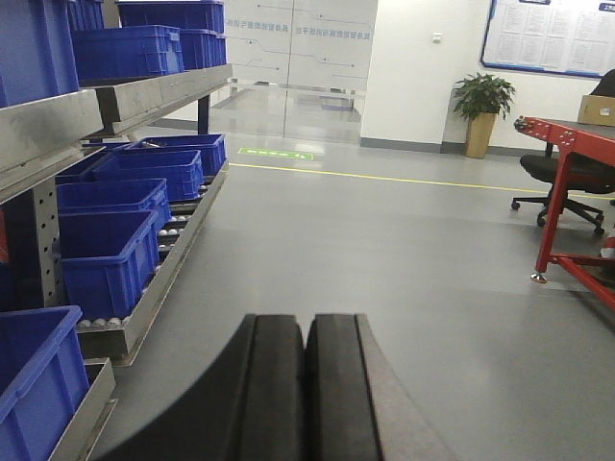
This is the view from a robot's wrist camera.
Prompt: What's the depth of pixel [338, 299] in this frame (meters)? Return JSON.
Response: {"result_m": 2.055}

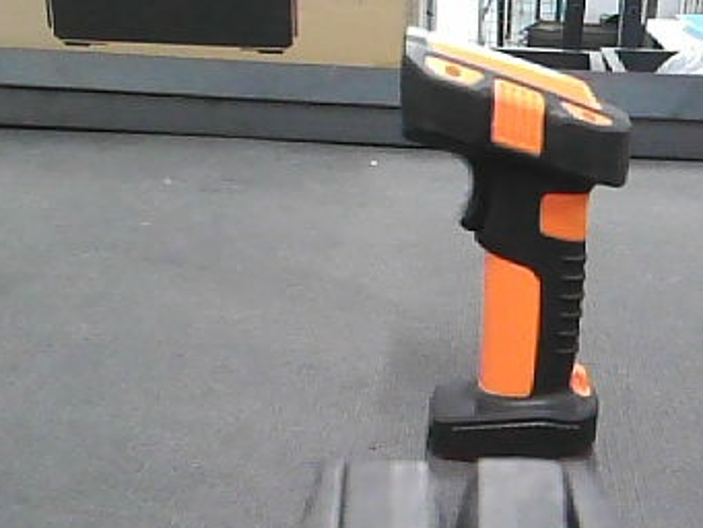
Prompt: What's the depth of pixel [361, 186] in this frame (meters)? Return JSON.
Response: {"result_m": 0.865}

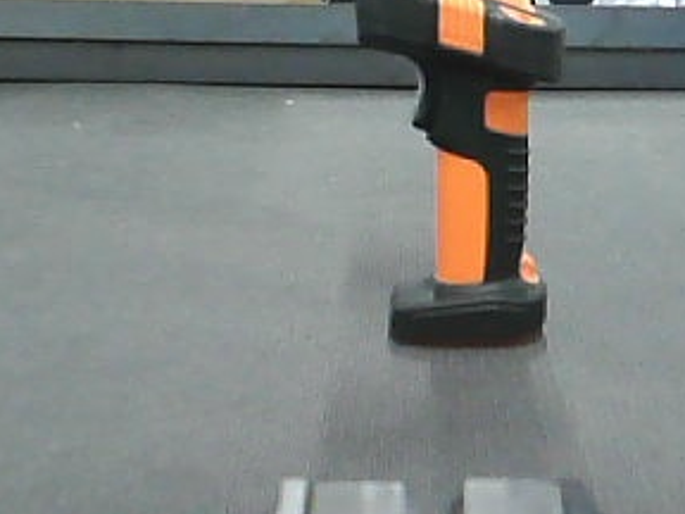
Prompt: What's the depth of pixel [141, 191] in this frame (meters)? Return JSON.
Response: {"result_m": 0.801}

